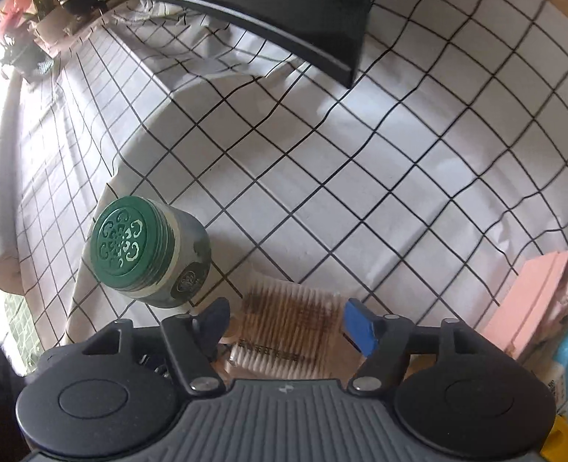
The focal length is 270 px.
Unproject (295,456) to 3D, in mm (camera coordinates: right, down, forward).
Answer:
(2, 38, 35)

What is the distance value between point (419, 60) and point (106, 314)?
381 millimetres

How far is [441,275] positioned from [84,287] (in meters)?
0.355

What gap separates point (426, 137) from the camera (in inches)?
8.11

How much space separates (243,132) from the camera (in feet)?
0.855

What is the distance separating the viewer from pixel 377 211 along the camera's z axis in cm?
22.3

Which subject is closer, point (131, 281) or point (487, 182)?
point (131, 281)

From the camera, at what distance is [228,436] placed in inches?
1.53

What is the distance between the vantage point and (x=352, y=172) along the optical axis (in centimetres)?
23.5

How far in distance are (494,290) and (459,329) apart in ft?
0.532

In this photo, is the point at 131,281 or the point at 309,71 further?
the point at 309,71

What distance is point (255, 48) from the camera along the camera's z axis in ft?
0.885

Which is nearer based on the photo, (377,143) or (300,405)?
(300,405)

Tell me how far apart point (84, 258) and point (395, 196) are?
0.324 m

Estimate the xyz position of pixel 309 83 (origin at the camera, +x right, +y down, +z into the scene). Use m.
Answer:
(0.025, -0.146, 0.244)

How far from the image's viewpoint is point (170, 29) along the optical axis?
313 millimetres

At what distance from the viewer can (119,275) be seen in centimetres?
15.3

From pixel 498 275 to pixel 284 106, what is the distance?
25.9 cm

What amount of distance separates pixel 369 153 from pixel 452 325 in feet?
0.614

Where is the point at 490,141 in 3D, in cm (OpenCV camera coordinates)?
(17.3, -7.7, 17.3)

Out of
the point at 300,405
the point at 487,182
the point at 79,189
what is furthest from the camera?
the point at 79,189

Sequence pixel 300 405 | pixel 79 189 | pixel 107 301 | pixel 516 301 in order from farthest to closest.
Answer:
pixel 79 189 → pixel 107 301 → pixel 516 301 → pixel 300 405

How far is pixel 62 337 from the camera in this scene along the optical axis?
0.746 feet
